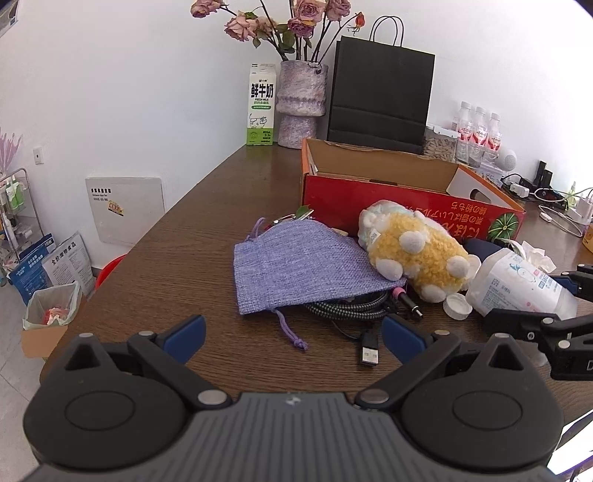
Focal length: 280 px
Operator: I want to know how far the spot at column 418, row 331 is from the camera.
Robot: around 10.6 centimeters
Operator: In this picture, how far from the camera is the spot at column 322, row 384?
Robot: around 16.8 centimeters
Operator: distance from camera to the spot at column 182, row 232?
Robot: around 31.4 centimeters
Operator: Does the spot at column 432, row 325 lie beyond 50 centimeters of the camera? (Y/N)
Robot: N
